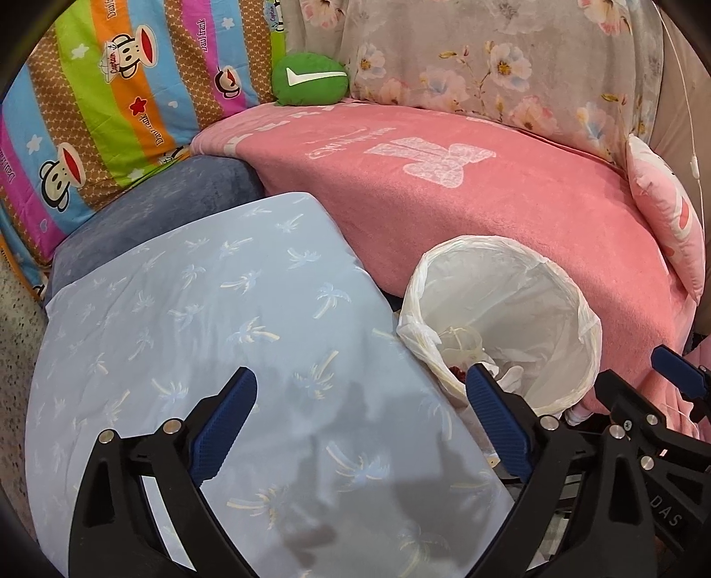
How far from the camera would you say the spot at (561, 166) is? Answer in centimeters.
50.9
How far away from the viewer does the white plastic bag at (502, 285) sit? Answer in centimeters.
37.4
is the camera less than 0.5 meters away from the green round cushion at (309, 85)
No
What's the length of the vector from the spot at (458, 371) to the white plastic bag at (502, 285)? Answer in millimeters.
146
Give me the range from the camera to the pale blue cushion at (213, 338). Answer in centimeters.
26.7
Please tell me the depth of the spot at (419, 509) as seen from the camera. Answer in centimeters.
15.6
